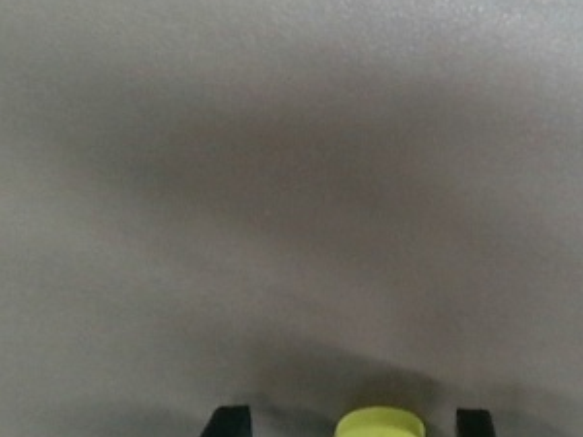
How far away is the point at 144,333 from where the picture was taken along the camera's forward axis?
0.556 ft

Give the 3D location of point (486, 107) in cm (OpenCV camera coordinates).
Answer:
(3.9, -2.2, 14.6)

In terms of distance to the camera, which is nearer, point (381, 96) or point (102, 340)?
point (381, 96)

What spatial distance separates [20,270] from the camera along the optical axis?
6.71 inches

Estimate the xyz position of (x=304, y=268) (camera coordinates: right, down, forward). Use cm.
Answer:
(0.3, 1.0, 16.0)

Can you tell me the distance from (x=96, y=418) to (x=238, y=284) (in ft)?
0.15

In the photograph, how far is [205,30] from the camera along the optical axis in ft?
0.50

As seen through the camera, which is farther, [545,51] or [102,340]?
[102,340]

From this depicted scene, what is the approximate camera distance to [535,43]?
141mm

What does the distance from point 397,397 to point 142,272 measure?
0.199 ft

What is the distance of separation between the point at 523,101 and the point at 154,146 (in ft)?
0.25

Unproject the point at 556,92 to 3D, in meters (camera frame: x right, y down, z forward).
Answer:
(0.053, -0.025, 0.143)

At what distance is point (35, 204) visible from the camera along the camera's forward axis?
0.546 ft

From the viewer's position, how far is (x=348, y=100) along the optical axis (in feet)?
0.49

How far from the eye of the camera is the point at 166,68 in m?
0.15

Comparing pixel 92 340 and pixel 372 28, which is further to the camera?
pixel 92 340

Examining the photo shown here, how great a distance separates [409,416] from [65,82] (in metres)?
0.10

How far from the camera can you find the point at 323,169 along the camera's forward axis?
0.15m

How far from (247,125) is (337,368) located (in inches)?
2.18

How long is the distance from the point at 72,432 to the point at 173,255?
48 millimetres

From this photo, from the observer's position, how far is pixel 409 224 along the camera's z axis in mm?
154
